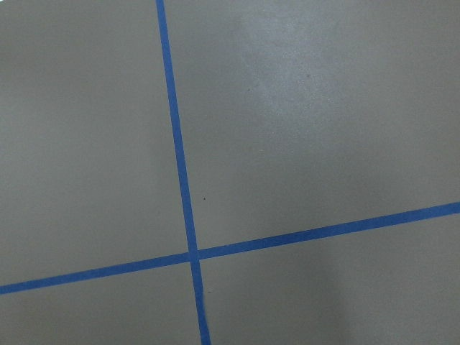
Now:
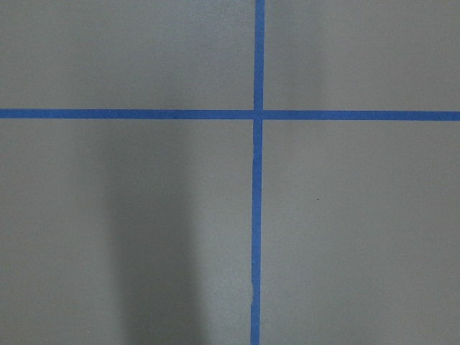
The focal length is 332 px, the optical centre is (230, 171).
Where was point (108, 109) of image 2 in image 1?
[431, 206]
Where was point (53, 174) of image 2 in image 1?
[384, 293]
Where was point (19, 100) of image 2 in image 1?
[325, 216]
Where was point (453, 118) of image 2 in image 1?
out of view
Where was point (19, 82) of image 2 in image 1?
[322, 197]
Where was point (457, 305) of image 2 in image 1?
out of view
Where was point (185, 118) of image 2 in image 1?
out of view
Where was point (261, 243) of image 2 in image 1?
out of view
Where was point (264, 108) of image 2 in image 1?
out of view
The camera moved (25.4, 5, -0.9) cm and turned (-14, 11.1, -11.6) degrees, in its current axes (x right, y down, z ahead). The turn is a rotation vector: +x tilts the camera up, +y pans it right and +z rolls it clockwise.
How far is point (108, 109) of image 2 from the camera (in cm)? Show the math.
Same point in image 1: (431, 206)
Lens distortion: small
Corrected for the turn = (431, 206) rotated by (14, -11.1, 11.6) degrees = (348, 155)
Shift in x = 348 - 108 = 240 px
Pixels from centre = 348 - 230 = 118 px
Depth = (focal length * move right - pixels from centre * move ahead) / shift = (332 * 25.4 - 118 * (-0.9)) / 240 = (8432.8 - (-106.2)) / 240 = 8539 / 240 = 35.6 cm
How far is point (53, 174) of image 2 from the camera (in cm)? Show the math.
Same point in image 1: (384, 293)
Lens distortion: small
Corrected for the turn = (384, 293) rotated by (14, -11.1, 11.6) degrees = (289, 221)
Shift in x = 289 - 53 = 236 px
Pixels from centre = 289 - 230 = 59 px
Depth = (focal length * move right - pixels from centre * move ahead) / shift = (332 * 25.4 - 59 * (-0.9)) / 236 = (8432.8 - (-53.1)) / 236 = 8485.9 / 236 = 36.0 cm
